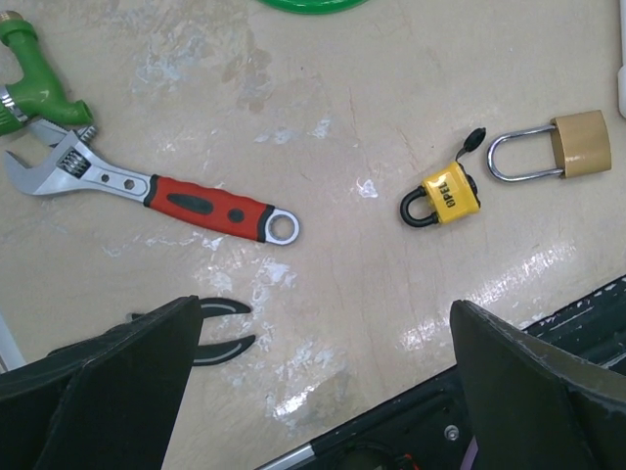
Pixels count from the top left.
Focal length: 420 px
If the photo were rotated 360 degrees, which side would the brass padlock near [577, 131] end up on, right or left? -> right
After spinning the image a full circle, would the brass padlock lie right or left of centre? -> right
